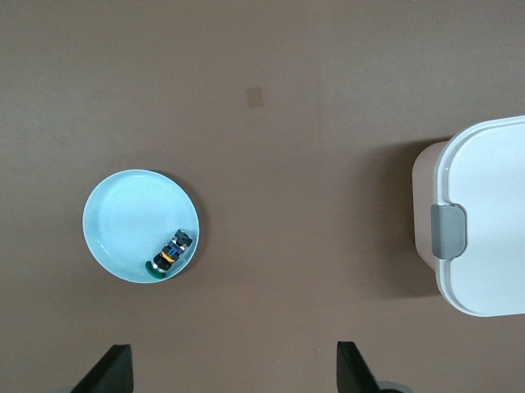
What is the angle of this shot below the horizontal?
~83°.
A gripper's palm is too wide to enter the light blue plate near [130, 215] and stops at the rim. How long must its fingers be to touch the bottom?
~1.6 centimeters.
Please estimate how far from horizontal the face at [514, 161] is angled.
~1°.
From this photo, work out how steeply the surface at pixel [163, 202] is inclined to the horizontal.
~2°.
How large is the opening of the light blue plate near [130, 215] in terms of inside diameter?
~17.6 centimeters.
